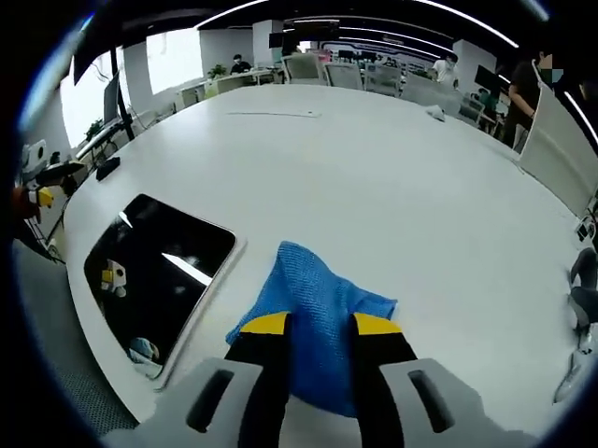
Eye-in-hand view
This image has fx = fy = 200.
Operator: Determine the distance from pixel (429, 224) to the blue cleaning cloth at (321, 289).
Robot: 153 millimetres.
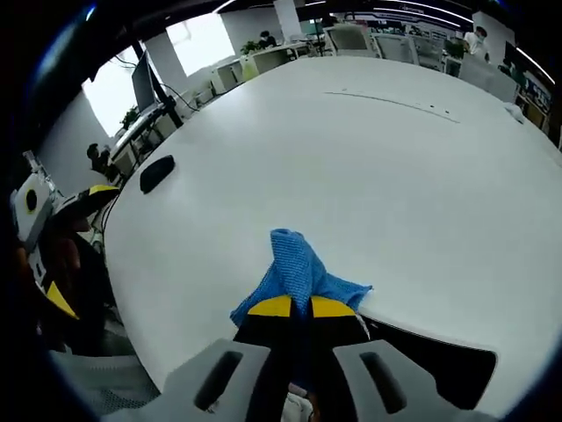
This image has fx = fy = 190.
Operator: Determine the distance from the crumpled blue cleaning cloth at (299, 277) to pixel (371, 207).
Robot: 107 millimetres.
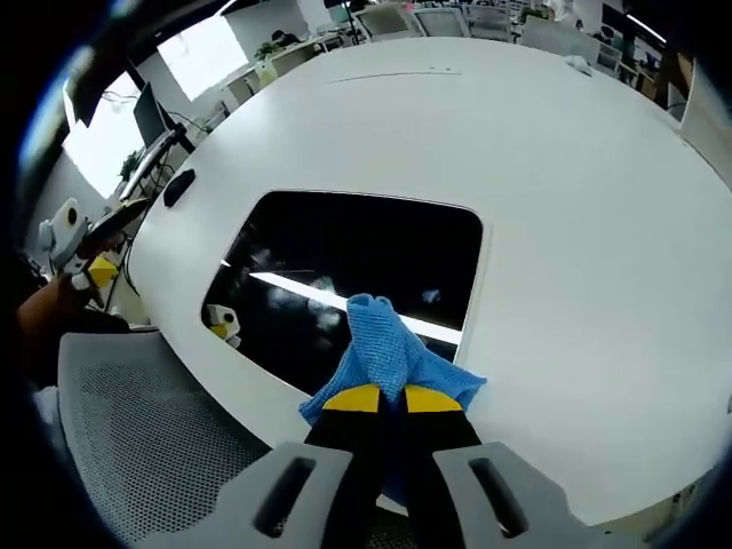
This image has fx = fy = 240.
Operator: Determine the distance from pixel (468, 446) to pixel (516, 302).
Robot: 102 millimetres.
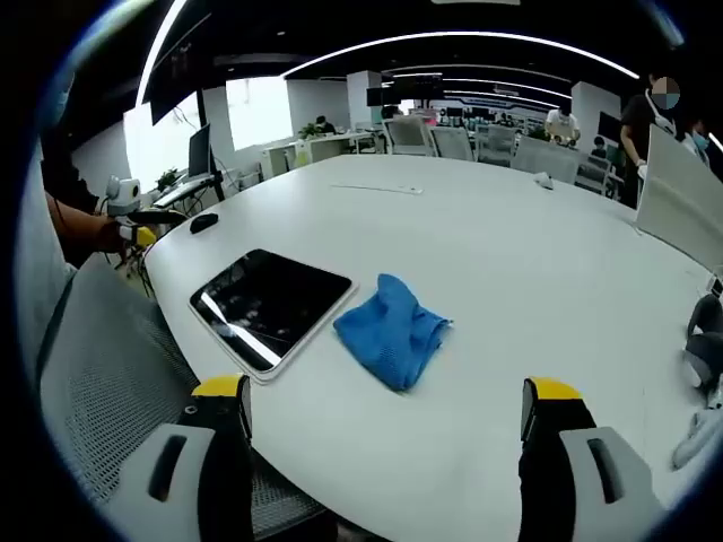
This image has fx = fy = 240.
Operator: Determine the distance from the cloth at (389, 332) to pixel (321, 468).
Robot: 130 millimetres.
